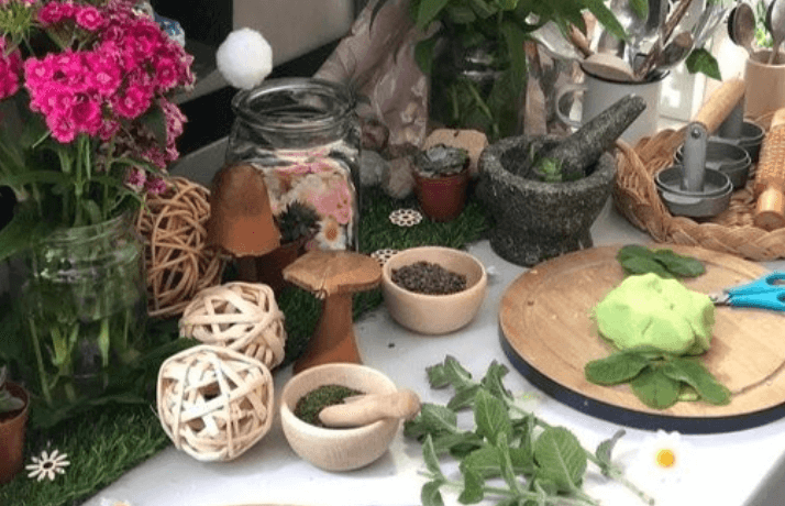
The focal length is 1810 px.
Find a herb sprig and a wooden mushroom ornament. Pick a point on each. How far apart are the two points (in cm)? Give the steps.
Herb sprig: pixel (658, 377), depth ~ 158.6 cm
Wooden mushroom ornament: pixel (334, 300), depth ~ 158.3 cm
Offset across the image ~ 29.1 cm
Depth offset = 158.6 - 158.3 = 0.3 cm
Straight-line distance = sqrt(offset across the image**2 + depth offset**2) = sqrt(29.1**2 + 0.3**2) = 29.1 cm
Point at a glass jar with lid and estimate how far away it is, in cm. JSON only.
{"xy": [302, 153], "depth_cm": 169.1}
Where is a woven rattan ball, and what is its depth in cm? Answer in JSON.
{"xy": [177, 246], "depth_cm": 160.2}
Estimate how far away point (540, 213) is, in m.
1.744
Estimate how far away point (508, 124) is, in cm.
192.0
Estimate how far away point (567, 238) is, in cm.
179.3
